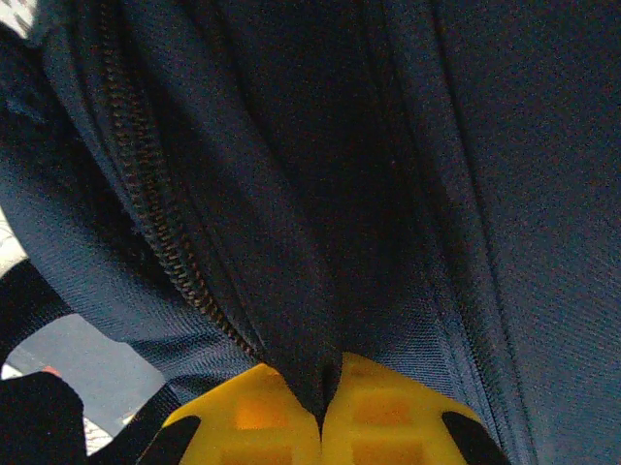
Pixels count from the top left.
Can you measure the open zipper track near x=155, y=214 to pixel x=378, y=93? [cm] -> About 6.0cm
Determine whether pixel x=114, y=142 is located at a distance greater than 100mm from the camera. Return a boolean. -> False
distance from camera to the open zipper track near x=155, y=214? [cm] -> About 8.3cm
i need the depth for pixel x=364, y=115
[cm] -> About 9.7cm
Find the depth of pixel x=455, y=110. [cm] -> About 9.2cm
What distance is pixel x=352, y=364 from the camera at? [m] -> About 0.082m
